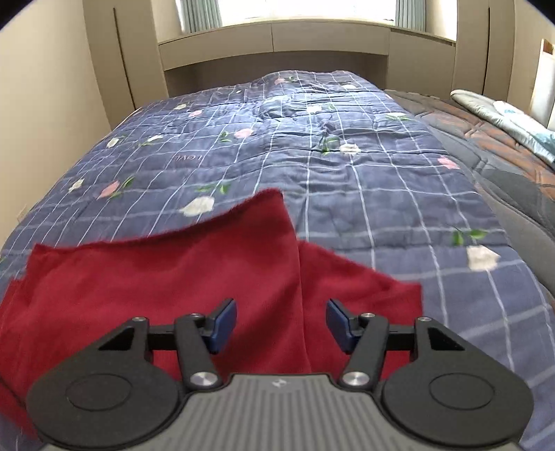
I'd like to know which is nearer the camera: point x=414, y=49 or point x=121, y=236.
point x=121, y=236
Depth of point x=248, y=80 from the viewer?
approximately 170.3 centimetres
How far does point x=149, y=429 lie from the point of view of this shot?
approximately 3.4 centimetres
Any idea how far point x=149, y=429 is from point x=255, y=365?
approximately 12.3 centimetres
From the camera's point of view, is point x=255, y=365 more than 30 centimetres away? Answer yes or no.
no
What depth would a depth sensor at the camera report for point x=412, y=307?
approximately 17.0 centimetres
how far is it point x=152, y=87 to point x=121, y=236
approximately 154.0 centimetres
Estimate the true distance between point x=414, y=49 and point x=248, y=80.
approximately 117.5 centimetres
